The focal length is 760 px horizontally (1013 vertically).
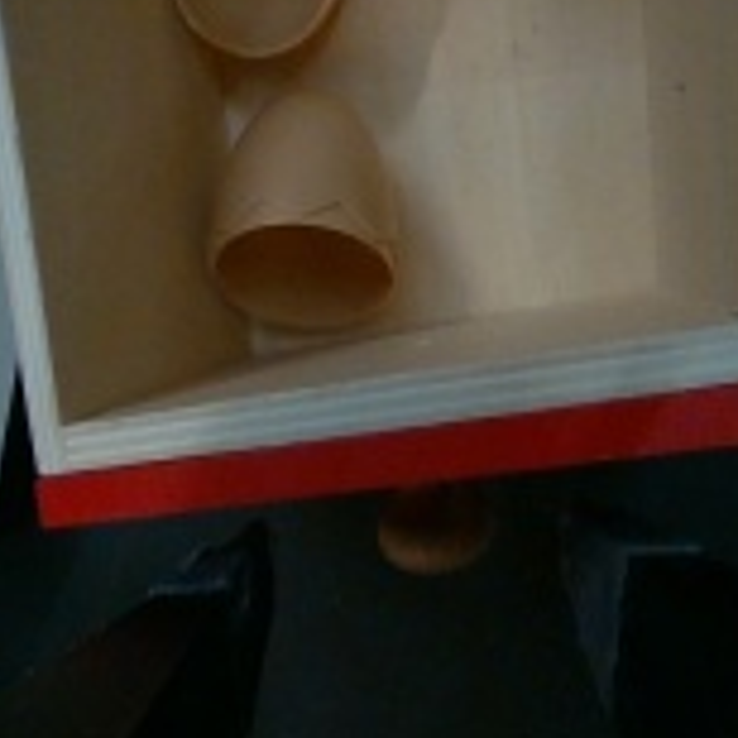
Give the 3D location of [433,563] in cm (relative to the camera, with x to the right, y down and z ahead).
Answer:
(1.2, 2.7, 13.7)

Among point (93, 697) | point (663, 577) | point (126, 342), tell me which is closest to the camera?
point (93, 697)

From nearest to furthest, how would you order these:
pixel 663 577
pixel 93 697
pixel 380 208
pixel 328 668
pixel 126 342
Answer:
1. pixel 93 697
2. pixel 663 577
3. pixel 126 342
4. pixel 380 208
5. pixel 328 668

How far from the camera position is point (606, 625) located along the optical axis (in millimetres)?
124

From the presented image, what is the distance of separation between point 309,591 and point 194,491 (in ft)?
0.307

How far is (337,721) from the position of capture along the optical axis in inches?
7.80

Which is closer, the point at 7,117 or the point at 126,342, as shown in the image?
the point at 7,117

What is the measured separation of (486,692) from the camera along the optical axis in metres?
0.189

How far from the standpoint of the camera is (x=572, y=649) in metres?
0.183

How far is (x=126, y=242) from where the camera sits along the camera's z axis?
0.455ft

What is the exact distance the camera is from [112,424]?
0.114m

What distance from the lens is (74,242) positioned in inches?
4.87

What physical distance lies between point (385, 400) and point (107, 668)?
0.045 meters

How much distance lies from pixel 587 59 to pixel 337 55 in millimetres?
57

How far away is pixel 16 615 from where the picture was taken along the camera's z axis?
22.1 centimetres

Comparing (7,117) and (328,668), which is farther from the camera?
(328,668)

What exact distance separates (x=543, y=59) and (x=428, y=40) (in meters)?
0.027

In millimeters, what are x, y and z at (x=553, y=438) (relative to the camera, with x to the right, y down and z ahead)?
(25, 7, 101)

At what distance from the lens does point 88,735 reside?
78mm

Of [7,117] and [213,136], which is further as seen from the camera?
[213,136]

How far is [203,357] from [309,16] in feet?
0.198

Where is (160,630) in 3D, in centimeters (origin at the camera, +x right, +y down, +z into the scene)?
(-2.8, 2.7, 10.0)

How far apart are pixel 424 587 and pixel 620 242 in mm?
80
